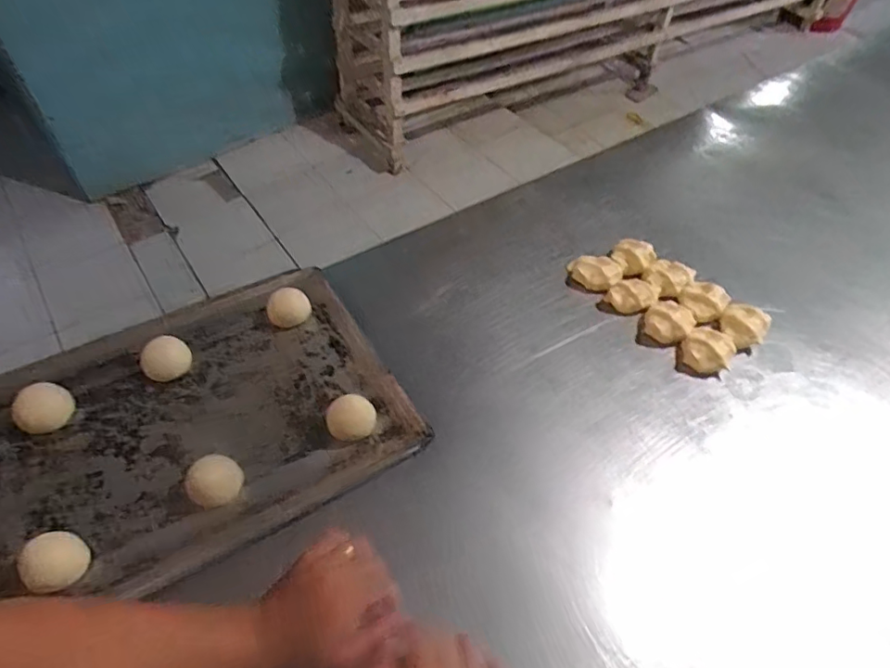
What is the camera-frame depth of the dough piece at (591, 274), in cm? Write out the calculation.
Opposite edges: (567, 273), (623, 275)
Physical size across the view ≈ 8.1 cm
Apparent size = √((623 − 567)² + (275 − 273)²) = 56 px
Focal length ≈ 540 px
Depth = focal length × physical size / apparent size = 540 × 8.1 / 56 = 78.1 cm
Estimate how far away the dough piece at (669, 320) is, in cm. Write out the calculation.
Opposite edges: (641, 322), (696, 322)
Physical size across the view ≈ 7.4 cm
Apparent size = 696 − 641 = 55 px
Depth = focal length × physical size / apparent size = 540 × 7.4 / 55 = 72.7 cm
